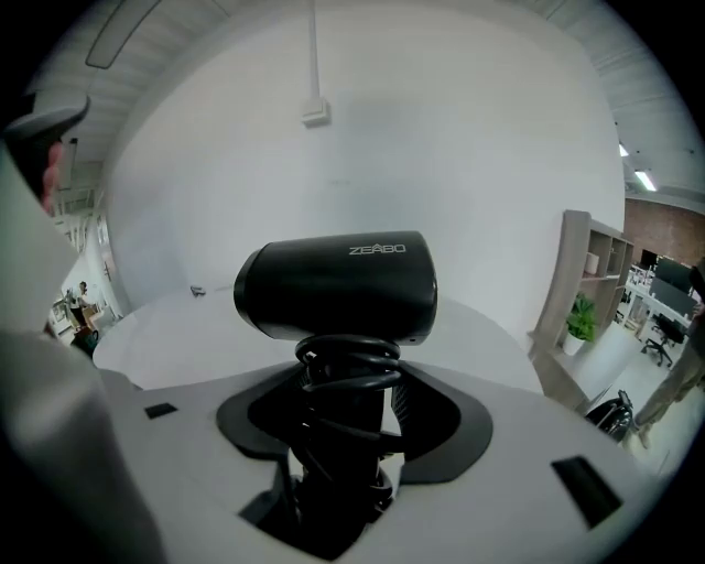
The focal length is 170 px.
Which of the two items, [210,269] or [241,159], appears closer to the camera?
[241,159]

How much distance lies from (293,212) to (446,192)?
1.737 feet

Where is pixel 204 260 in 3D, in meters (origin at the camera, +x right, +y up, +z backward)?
(-0.783, 0.105, -0.698)

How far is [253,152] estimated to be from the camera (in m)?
0.488

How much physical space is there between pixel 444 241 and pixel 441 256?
0.051 m

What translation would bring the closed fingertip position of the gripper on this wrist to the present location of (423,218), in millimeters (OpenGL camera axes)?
(238, 257, -399)

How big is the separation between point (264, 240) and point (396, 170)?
0.543 meters

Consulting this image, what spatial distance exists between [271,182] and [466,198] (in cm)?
68.8

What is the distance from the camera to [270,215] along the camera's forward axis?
571mm

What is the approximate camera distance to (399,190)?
48.5 centimetres

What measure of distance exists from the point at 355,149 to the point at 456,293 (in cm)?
61.4

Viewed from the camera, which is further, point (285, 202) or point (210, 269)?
point (210, 269)

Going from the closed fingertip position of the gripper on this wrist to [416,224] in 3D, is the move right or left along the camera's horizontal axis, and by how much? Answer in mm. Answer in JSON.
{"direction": "right", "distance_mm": 216}

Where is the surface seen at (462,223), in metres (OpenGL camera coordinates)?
(0.368, 0.195, -0.489)

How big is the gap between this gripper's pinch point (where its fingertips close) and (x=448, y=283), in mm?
569

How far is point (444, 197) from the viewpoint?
47.1 centimetres

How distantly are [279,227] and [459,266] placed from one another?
0.678 metres

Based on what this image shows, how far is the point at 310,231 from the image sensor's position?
57.3 cm

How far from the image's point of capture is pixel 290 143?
468mm

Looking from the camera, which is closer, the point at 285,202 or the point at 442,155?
the point at 442,155

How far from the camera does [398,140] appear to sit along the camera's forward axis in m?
0.428

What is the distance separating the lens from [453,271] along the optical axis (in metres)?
0.540

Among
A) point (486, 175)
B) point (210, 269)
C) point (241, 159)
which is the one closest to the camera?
point (486, 175)

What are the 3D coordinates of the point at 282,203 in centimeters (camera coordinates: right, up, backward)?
(-25.9, 28.3, -55.0)

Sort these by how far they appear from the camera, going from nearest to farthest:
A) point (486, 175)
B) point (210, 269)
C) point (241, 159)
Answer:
point (486, 175), point (241, 159), point (210, 269)

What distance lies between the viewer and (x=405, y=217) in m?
0.512
